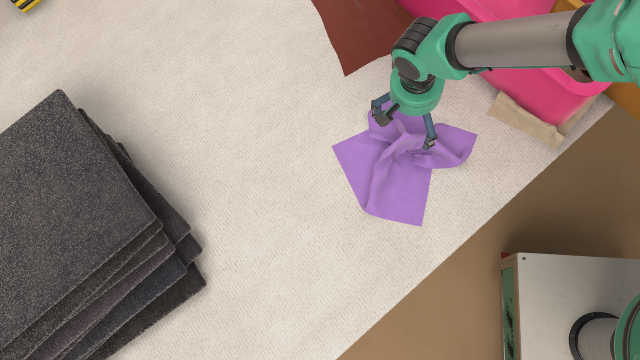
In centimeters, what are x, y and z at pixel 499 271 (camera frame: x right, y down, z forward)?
(68.1, 34.7, 171.9)

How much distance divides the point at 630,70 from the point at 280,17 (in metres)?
1.086

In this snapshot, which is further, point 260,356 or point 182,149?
point 182,149

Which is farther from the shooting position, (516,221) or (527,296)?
(516,221)

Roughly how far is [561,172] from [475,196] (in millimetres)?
945

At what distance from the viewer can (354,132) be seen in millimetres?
1228

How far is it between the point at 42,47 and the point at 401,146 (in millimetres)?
1183

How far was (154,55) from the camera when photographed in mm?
1383

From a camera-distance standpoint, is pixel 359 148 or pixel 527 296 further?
pixel 527 296

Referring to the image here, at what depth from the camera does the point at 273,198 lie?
47.50 inches

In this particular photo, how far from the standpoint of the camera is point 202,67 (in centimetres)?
134.8

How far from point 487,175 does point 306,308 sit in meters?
0.564

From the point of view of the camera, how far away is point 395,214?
45.31 inches

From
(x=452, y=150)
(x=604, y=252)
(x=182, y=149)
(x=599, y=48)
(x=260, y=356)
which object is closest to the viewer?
(x=599, y=48)

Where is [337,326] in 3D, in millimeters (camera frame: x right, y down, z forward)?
(42, 354, 1096)

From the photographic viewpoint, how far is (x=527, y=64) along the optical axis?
554 millimetres

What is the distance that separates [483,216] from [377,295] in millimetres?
327

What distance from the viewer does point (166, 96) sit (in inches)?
52.64

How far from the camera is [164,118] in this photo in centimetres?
131.8

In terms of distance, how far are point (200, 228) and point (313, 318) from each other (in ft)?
1.255

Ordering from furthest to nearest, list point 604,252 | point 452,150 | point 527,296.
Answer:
1. point 604,252
2. point 527,296
3. point 452,150

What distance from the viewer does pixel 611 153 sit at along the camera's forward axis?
6.093 ft

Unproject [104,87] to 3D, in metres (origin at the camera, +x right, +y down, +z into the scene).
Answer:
(-0.654, -0.281, 1.375)
